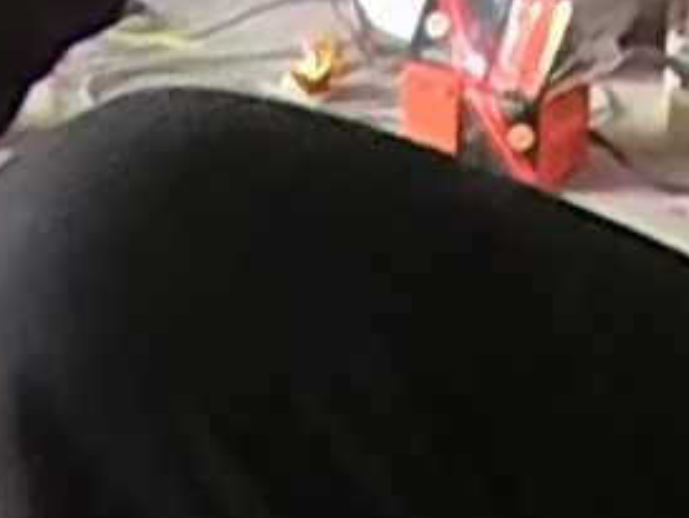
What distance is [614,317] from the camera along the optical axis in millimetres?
419

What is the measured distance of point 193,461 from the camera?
15.10 inches

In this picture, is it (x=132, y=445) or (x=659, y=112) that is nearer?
(x=132, y=445)

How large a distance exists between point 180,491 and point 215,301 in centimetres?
3.9

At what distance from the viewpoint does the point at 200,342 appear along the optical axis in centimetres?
38.5

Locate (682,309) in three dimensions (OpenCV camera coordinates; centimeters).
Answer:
(7.6, 1.1, 42.4)

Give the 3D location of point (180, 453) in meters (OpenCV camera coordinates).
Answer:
(-0.033, 0.039, 0.382)

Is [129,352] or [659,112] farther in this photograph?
[659,112]

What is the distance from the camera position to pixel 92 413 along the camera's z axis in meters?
0.371

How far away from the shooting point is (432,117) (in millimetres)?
1410

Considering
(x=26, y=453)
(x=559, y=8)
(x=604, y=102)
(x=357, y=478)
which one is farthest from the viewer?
(x=604, y=102)

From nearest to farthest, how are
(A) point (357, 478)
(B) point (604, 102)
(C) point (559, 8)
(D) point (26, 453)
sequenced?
(D) point (26, 453), (A) point (357, 478), (C) point (559, 8), (B) point (604, 102)

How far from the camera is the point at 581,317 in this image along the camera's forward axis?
418 mm

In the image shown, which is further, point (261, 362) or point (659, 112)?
point (659, 112)

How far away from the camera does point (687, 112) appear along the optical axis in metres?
1.532

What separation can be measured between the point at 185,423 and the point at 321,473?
3.3 centimetres

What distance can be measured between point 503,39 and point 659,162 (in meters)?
0.196

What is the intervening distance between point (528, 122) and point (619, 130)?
17.4cm

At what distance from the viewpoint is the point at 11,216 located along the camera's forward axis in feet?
1.186

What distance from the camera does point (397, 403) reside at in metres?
0.404

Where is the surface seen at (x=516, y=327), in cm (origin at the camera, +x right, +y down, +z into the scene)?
(3.7, 1.5, 41.4)

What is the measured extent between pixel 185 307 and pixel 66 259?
2.7 cm
